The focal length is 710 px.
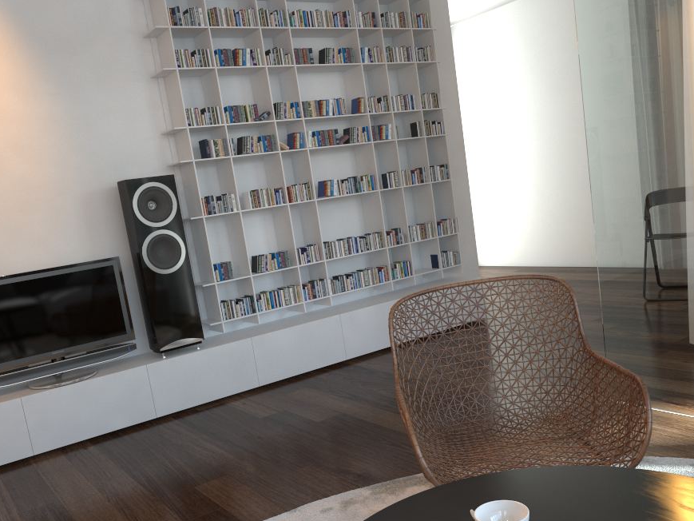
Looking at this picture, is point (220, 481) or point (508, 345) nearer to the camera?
point (220, 481)

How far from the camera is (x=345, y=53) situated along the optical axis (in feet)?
15.6

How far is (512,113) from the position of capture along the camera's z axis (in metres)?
7.64

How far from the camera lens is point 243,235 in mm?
4331

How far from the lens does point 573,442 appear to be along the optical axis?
2.24 meters

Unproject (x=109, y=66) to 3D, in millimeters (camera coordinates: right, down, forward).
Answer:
(-1352, -1096, 4125)

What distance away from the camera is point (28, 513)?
9.36ft

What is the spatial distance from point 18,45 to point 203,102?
104 centimetres

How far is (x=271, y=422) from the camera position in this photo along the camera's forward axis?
11.7 ft

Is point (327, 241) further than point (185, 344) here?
Yes

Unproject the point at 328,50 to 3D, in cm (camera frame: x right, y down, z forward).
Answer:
(-12, -136, 469)

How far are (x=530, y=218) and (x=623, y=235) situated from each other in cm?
479

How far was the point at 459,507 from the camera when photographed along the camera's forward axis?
133 cm

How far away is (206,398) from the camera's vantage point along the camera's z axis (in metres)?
4.05

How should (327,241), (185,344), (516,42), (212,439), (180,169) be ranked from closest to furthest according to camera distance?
(212,439), (185,344), (180,169), (327,241), (516,42)

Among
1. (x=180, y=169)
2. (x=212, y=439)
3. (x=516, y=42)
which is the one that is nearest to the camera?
(x=212, y=439)

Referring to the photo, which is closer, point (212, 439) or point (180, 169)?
point (212, 439)

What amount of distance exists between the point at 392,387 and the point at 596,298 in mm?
2374

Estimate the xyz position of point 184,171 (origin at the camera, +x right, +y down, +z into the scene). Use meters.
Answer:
(-0.98, -0.53, 4.30)

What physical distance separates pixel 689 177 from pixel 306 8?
3.00 m

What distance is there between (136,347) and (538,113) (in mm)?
5022

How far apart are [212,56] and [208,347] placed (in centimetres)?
170

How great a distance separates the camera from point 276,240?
15.5 feet
